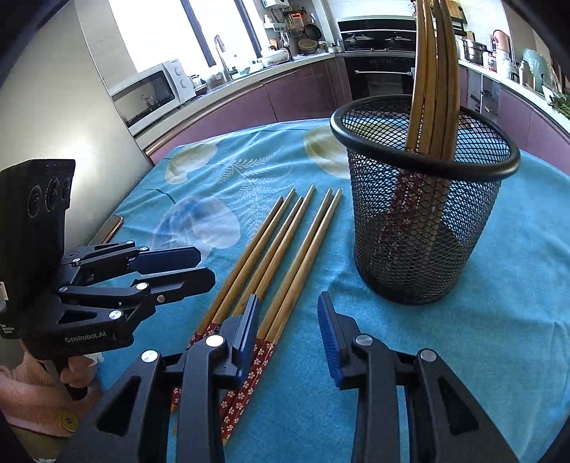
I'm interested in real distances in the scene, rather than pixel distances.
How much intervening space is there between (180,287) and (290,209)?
0.120 metres

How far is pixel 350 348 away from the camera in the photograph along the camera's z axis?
7.6 centimetres

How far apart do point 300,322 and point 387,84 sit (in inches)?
94.39

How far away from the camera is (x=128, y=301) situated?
93 mm

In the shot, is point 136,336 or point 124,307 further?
point 136,336

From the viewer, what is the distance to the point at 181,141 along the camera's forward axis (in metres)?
0.625

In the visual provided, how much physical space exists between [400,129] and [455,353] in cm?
13.8

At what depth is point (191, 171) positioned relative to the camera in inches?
13.28

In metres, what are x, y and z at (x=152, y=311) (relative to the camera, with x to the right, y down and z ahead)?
(-0.077, 0.037, 0.105)

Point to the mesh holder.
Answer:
[424,228]

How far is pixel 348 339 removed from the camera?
82 millimetres

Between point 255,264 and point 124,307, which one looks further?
point 255,264

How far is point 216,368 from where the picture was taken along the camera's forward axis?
65 millimetres

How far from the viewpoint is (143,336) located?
0.503ft

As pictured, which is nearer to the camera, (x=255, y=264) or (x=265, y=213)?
(x=255, y=264)

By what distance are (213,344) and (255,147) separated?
0.285m

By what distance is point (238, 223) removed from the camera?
21.0 cm

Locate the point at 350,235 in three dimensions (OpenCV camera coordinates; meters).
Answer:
(0.049, -0.009, 0.163)
